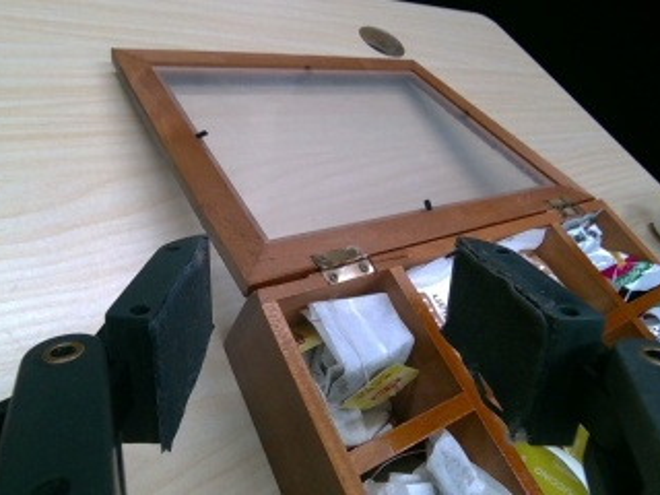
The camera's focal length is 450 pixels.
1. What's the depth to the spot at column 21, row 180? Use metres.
0.201
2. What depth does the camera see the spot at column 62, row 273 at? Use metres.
0.185
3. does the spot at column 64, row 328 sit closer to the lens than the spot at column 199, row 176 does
Yes
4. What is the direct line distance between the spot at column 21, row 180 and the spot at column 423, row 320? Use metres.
0.195
